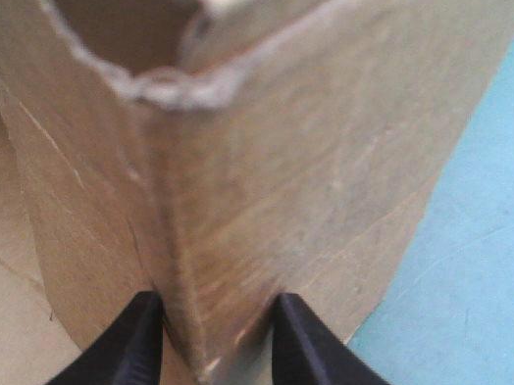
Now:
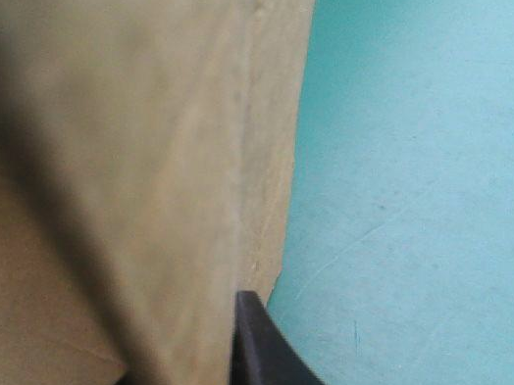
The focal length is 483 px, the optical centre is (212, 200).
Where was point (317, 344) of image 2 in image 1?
[429, 323]
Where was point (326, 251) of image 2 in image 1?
[447, 244]
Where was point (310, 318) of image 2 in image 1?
[425, 300]
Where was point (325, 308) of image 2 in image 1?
[440, 293]
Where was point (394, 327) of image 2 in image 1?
[505, 321]
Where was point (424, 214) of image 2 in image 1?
out of view
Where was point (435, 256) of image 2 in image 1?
out of view
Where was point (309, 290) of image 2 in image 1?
[427, 276]
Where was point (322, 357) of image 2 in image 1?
[432, 335]
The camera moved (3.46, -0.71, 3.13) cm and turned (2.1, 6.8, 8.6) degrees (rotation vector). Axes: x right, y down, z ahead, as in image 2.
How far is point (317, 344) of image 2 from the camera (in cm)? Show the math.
Same point in image 1: (429, 323)
Lens distortion: small
With the camera's turn undone = (429, 323) rotated by (-2.1, -6.8, -8.6) degrees = (381, 307)
Disparity in x = 381 − 317 = 64 px
Pixels from centre = 381 − 212 = 169 px
Depth = (focal length × move right − pixels from centre × move ahead) / disparity = (483 × 3.46 − 169 × 3.13) / 64 = (1671.18 − 528.97) / 64 = 1142.21 / 64 = 17.8 cm
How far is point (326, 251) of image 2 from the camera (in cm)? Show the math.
Same point in image 1: (447, 244)
Lens distortion: small
With the camera's turn undone = (447, 244) rotated by (-2.1, -6.8, -8.6) degrees = (385, 229)
Disparity in x = 385 − 326 = 59 px
Pixels from centre = 385 − 212 = 173 px
Depth = (focal length × move right − pixels from centre × move ahead) / disparity = (483 × 3.46 − 173 × 3.13) / 59 = (1671.18 − 541.49) / 59 = 1129.69 / 59 = 19.1 cm
